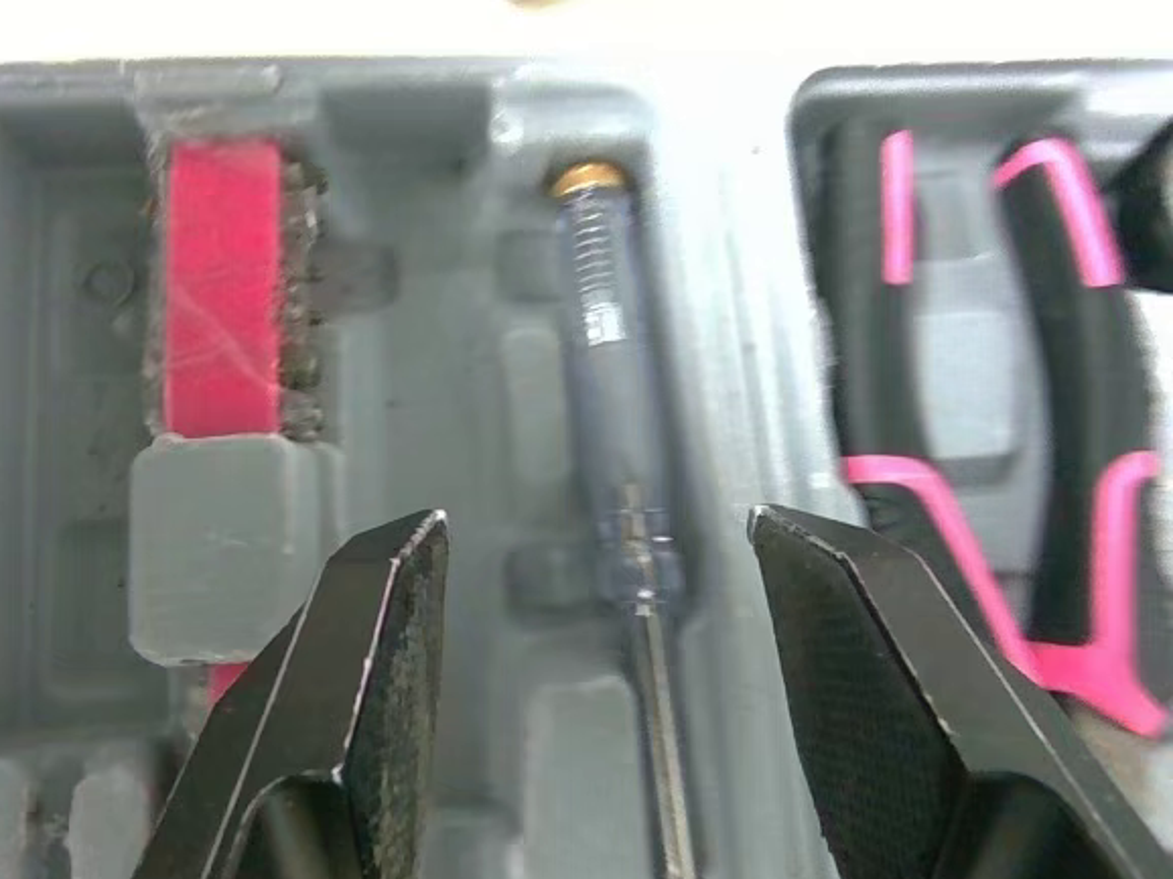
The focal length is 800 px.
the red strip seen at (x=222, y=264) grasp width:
1.7 cm.
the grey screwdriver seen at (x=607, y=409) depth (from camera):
12.6 cm.
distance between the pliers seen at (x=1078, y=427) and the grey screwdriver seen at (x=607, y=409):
7.5 cm.
